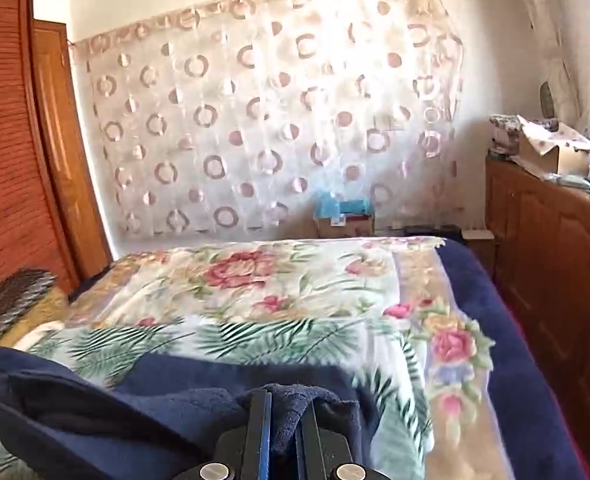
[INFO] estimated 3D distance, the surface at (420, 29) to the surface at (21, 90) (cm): 191.1
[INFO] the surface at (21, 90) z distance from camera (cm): 105.0
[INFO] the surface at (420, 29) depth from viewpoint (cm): 171.8
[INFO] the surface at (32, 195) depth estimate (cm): 114.4
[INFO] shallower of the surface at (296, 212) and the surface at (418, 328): surface at (418, 328)
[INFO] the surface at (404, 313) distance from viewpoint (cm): 91.4
